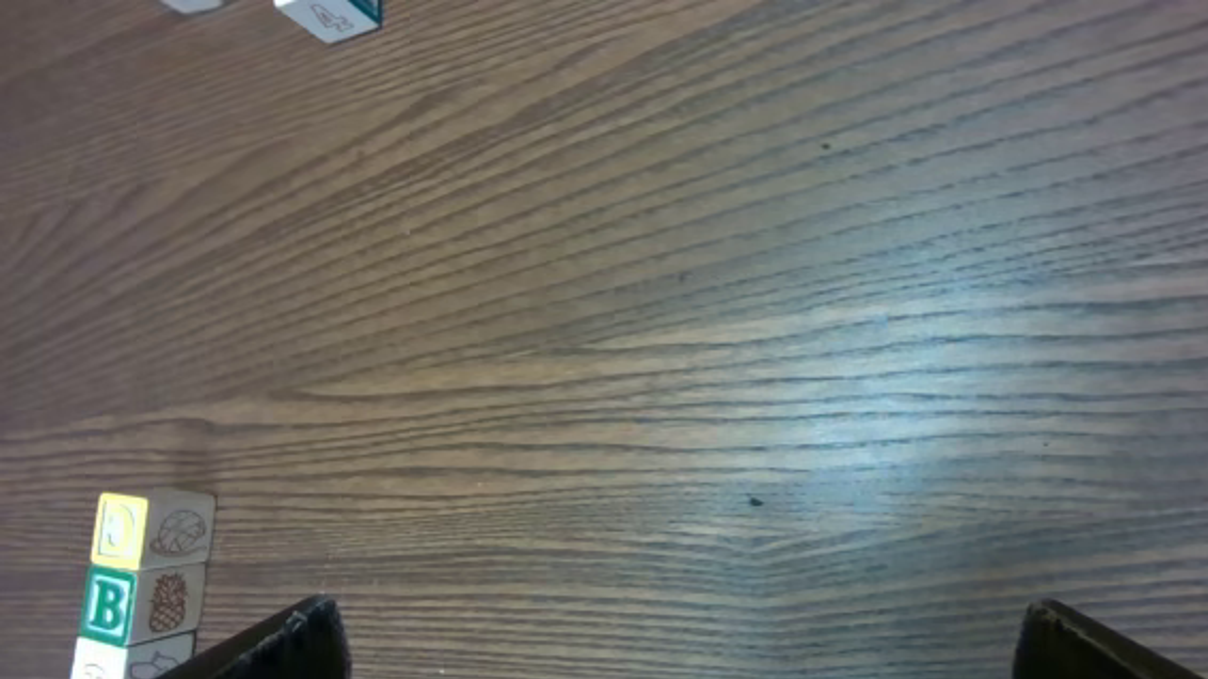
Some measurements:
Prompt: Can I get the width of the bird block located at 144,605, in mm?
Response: about 29 mm

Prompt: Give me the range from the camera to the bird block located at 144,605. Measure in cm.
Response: about 28.1 cm

